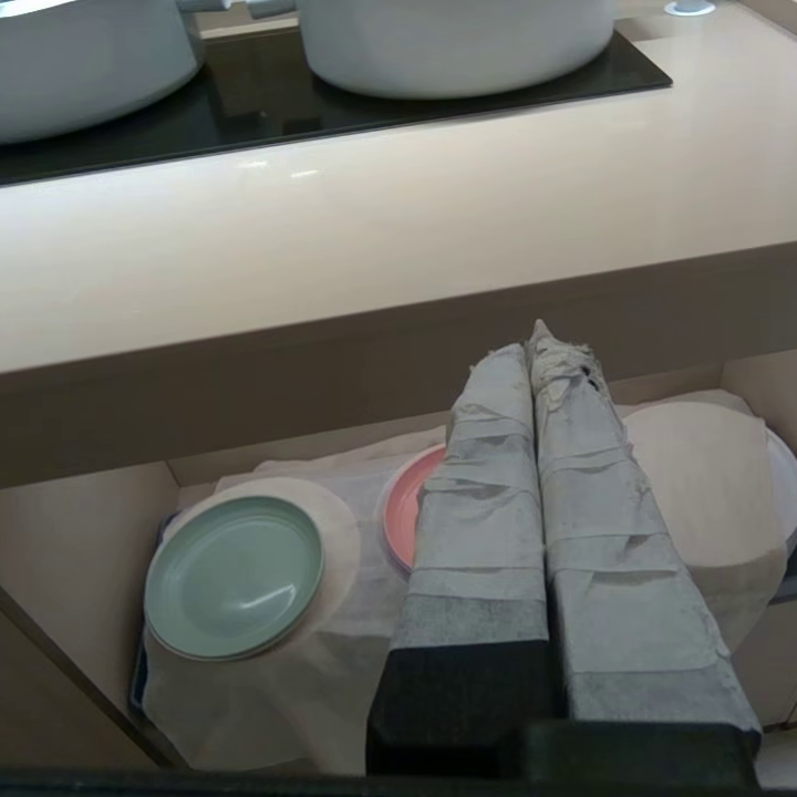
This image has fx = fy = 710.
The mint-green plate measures nineteen centimetres across.
